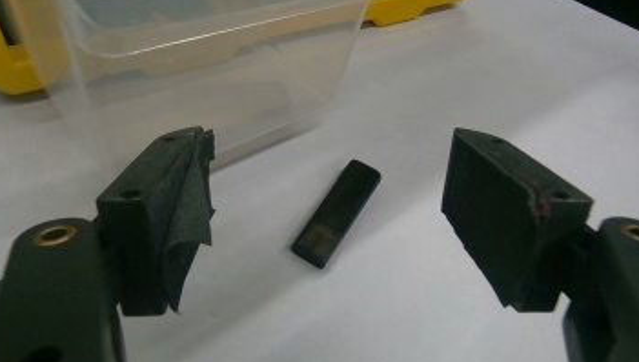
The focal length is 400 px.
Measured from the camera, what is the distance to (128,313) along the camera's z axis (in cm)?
7.9

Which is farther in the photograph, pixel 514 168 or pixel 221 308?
pixel 221 308

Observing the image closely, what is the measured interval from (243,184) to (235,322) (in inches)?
2.65

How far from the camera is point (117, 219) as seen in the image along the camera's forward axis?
0.236 feet

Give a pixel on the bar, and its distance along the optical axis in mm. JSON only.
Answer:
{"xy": [337, 211], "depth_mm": 179}

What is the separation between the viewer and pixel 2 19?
164 mm

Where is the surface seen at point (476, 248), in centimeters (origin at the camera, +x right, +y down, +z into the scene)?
(3.8, 1.7, 9.8)

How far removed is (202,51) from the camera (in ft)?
0.41

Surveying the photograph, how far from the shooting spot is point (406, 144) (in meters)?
0.23

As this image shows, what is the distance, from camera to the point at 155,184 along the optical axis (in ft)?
0.25

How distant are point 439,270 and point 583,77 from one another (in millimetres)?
278

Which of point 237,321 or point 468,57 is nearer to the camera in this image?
point 237,321

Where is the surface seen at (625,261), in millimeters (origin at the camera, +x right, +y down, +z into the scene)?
(50, 13, 65)

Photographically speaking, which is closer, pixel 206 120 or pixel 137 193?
pixel 137 193

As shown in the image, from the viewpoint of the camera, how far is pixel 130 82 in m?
0.11

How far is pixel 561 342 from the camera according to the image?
0.17 m

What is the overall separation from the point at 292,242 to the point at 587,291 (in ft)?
0.38

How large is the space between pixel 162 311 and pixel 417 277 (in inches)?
4.78
